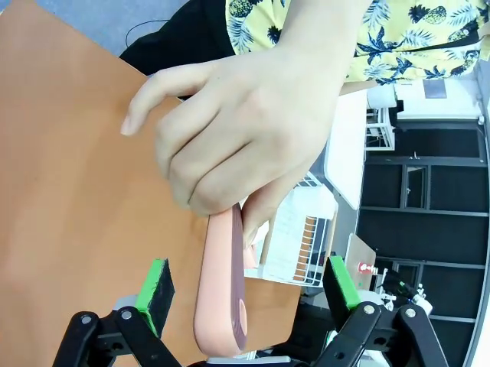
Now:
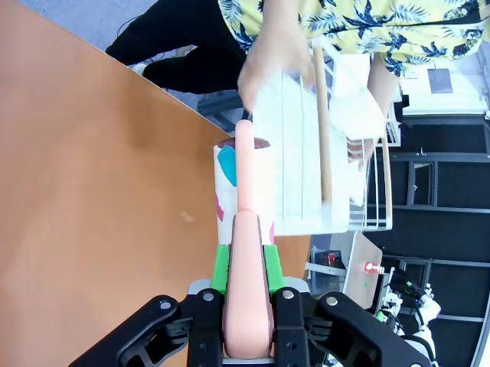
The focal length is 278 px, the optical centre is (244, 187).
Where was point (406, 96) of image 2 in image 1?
[401, 101]
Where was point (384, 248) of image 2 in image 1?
[377, 250]
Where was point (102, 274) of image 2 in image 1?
[133, 273]
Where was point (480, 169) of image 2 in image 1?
[473, 173]
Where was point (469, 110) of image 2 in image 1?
[463, 115]
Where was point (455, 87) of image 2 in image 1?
[449, 92]
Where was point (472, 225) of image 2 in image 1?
[464, 228]
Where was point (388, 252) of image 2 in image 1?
[381, 254]
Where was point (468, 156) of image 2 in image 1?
[461, 160]
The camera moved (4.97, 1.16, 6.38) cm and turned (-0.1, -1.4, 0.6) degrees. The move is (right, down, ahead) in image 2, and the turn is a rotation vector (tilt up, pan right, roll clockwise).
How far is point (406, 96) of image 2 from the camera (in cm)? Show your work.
Match in image 1: (401, 101)
Lens distortion: too large to triangulate
Depth ≈ 351.3 cm
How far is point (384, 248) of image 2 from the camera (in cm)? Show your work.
Match in image 1: (377, 250)
Lens distortion: too large to triangulate
Depth ≈ 422.5 cm
